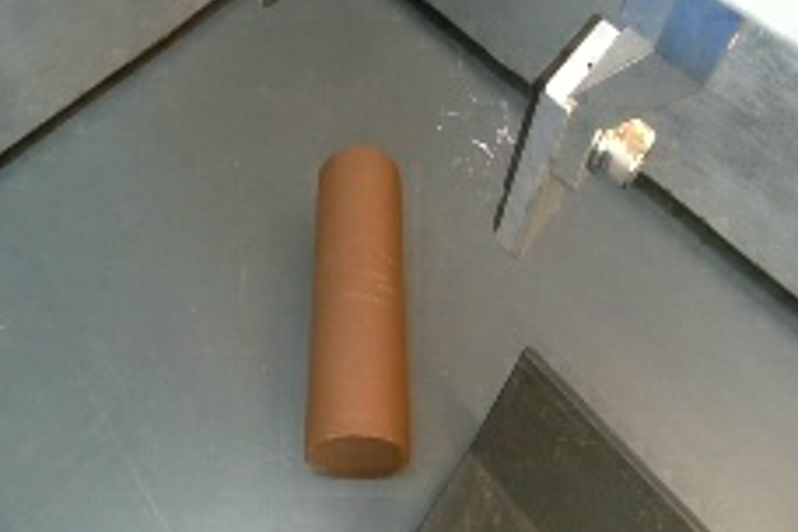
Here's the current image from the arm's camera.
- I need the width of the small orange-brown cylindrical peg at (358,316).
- About 4 centimeters across.
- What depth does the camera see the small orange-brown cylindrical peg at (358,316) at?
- Estimated at 21 centimeters.
